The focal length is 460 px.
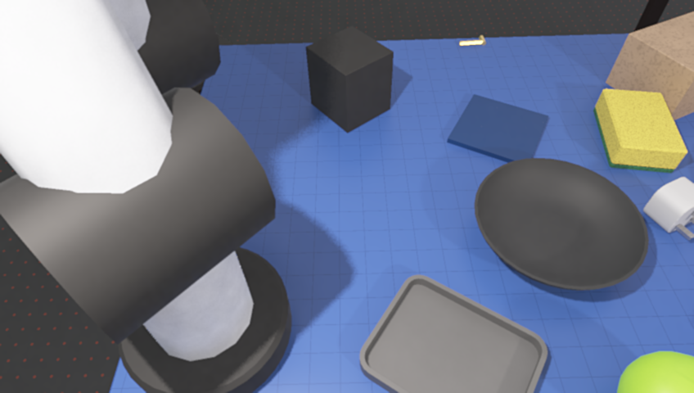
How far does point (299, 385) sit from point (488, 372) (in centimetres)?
15.7

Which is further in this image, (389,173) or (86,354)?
(86,354)

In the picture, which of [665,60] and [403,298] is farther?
[665,60]

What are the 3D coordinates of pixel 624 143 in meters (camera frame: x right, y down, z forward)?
(0.307, -0.058, 0.513)

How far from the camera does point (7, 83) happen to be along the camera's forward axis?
0.648 ft

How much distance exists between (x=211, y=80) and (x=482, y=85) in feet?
1.26

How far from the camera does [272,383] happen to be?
0.39 meters

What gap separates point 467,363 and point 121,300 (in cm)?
28.0

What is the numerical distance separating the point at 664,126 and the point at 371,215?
35.3 centimetres

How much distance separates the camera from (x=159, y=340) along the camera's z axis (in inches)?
13.63

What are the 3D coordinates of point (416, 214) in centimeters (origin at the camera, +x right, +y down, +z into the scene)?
(7.5, 2.0, 49.9)

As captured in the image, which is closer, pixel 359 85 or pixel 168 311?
pixel 168 311

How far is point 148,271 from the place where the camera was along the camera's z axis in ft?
0.80

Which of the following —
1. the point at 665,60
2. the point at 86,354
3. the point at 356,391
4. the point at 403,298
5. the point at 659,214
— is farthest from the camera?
the point at 86,354

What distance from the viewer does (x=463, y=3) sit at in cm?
263.7

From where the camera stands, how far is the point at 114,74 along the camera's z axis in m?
0.22

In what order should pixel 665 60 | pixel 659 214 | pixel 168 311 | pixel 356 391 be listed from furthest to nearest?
pixel 665 60
pixel 659 214
pixel 356 391
pixel 168 311

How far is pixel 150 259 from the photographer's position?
0.24 m

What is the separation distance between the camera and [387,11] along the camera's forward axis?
2.60 meters

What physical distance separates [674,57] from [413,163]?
0.33m

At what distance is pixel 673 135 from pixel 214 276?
515 mm

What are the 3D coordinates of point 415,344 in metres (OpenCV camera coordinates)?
(0.059, 0.128, 0.403)

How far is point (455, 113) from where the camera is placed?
607mm
